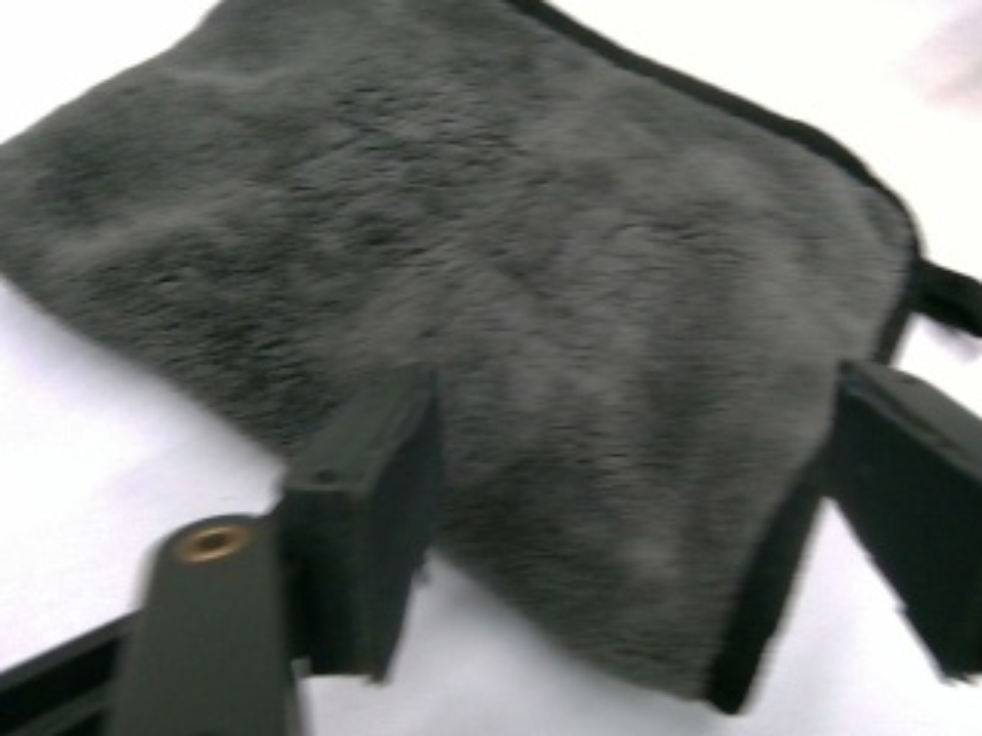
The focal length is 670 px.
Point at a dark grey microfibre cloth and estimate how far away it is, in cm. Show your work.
Pixel: (382, 185)
Opposite edges: (87, 93), (811, 457)
Apparent span = √((811 − 87)² + (457 − 93)²) = 810 px
Physical span ≈ 19.2 cm
Distance from the camera = focal length × physical span ÷ apparent span = 670 × 19.2 ÷ 810 = 15.9 cm
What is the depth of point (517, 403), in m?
0.146
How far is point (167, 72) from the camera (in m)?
0.171
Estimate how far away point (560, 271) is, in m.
0.161
